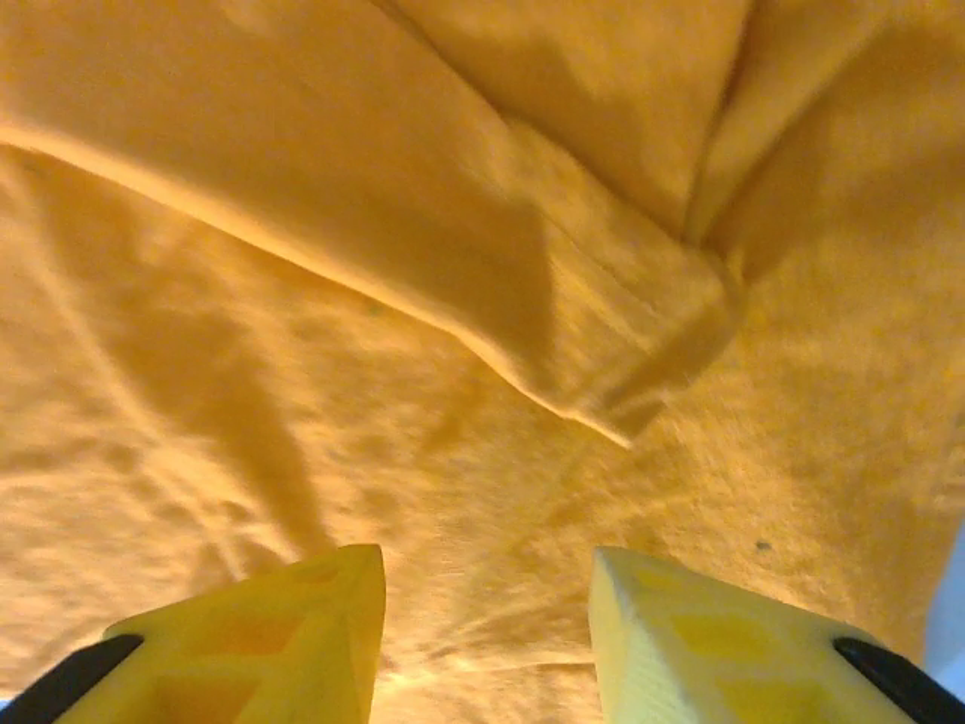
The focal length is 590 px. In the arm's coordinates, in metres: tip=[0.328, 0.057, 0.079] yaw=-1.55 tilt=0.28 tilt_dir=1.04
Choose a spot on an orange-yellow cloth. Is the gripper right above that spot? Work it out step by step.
Orange-yellow cloth: at (350, 263)
Where the gripper would land: (541, 426)
Gap right in the picture ≈ -0.043 m
Gap up in the picture ≈ 0.040 m
Picture right, in the arm's axes = (cos(yaw), sin(yaw)) = (cos(-1.55), sin(-1.55)) = (0.021, -1.000)
Picture up, in the arm's axes = (-sin(yaw), cos(yaw)) = (1.000, 0.021)
Move = gap right × picture right + gap up × picture up = -0.043 × (0.021, -1.000) + 0.040 × (1.000, 0.021) = (0.039, 0.044) m
Target = tip + move = (0.328, 0.057) + (0.039, 0.044) = (0.367, 0.101) m
Distance to move = √(0.039² + 0.044²) = 0.059 m
Lined up (within 0.02 m)? 0.059 ≥ 0.02, so no
